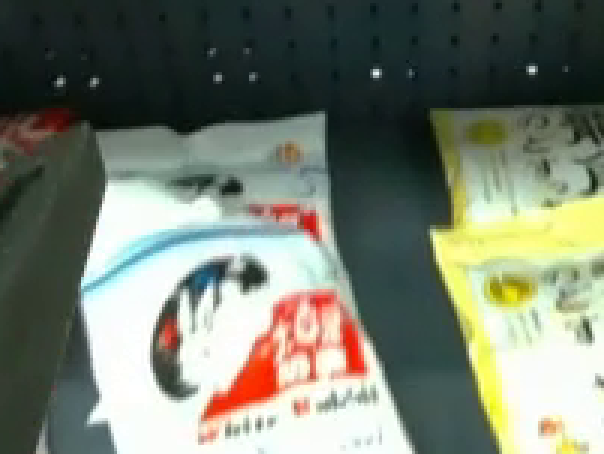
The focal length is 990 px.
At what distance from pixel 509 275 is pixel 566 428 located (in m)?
0.081

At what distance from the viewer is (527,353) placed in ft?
1.346

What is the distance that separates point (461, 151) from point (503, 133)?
0.080ft

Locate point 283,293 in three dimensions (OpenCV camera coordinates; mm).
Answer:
(-6, 26, 397)

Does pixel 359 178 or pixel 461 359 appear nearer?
pixel 461 359

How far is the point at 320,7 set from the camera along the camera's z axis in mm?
493

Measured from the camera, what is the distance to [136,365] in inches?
15.76

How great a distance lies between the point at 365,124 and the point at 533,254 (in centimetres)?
13.3

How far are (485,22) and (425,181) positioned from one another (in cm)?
8.7

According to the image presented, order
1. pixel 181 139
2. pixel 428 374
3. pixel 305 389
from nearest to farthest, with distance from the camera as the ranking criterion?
pixel 305 389
pixel 428 374
pixel 181 139

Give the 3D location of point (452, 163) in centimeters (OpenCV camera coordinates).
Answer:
(7.8, -3.2, 50.3)

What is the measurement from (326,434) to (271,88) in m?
0.219

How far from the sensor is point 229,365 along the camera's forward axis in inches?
15.48

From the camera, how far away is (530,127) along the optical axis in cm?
50.5

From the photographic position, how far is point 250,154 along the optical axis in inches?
20.07

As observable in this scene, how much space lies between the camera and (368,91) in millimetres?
528

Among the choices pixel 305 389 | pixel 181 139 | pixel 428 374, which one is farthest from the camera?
pixel 181 139

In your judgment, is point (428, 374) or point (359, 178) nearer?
point (428, 374)

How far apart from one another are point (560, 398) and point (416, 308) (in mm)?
83

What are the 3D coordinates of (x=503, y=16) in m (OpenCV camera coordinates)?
(0.103, -0.106, 0.492)

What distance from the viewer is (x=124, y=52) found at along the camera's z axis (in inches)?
20.34

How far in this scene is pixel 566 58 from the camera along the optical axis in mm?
509

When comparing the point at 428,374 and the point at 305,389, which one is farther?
the point at 428,374
